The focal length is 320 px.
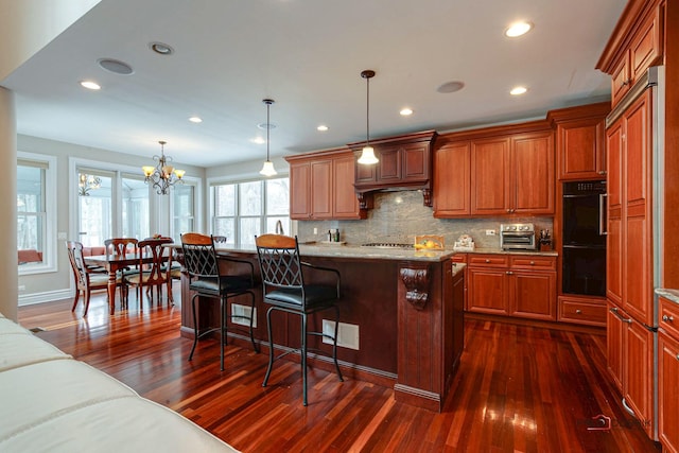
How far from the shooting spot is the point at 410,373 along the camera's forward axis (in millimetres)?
2176

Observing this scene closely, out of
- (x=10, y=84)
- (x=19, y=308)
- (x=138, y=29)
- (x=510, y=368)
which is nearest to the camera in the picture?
(x=138, y=29)

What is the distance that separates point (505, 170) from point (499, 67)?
1.56 metres

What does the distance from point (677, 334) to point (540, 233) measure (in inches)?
110

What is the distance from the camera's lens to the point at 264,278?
2.47 meters

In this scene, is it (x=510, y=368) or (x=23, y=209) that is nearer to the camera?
(x=510, y=368)

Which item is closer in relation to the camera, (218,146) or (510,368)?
(510,368)

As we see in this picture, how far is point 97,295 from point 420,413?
5914mm

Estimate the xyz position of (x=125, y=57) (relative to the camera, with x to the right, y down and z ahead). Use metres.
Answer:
(-1.75, -1.38, 2.65)

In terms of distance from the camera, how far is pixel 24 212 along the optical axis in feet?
16.3

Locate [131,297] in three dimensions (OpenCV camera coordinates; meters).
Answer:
(-3.48, 1.19, 5.40)

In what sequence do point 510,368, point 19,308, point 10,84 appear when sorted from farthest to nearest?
point 19,308, point 10,84, point 510,368

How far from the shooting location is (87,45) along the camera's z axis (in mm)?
2469

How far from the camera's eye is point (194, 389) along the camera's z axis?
2.33m

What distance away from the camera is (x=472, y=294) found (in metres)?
4.07

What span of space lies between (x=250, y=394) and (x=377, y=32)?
272cm

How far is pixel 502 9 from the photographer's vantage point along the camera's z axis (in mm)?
2062

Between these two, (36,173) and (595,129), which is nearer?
(595,129)

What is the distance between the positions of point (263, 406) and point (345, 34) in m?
2.64

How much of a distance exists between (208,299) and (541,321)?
379cm

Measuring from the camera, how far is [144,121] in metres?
4.25

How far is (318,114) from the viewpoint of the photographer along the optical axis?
3986 mm

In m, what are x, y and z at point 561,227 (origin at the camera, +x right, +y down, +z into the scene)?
(2.50, 0.01, 3.64)
